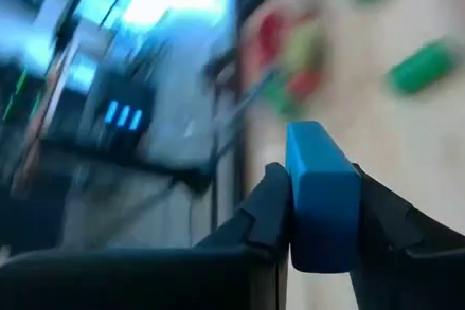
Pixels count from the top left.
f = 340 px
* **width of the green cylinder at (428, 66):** 3.0 centimetres.
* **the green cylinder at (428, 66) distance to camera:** 31.2 centimetres.
